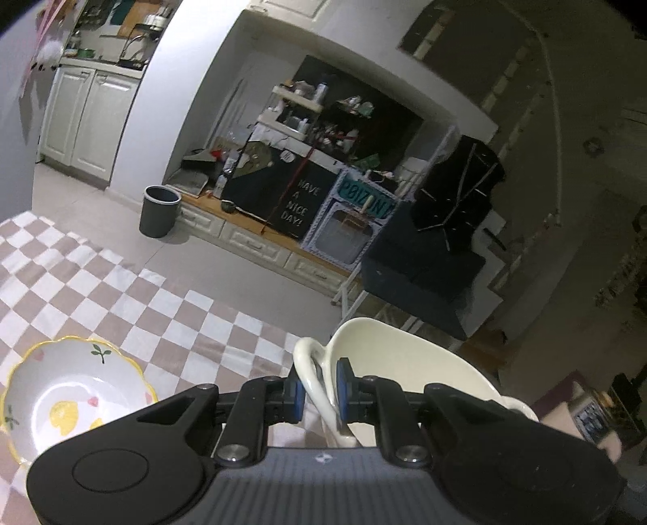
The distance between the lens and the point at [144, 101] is 1.4 meters.
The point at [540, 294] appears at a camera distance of 2.3 meters.
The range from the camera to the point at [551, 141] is 1.5 meters.
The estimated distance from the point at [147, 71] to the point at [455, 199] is 2.1 meters.
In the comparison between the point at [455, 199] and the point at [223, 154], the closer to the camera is the point at [455, 199].
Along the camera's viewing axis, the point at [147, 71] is 1.2 meters out.
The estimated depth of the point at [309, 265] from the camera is 2.0 meters.
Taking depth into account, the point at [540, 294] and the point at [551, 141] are 1.5 meters apart.
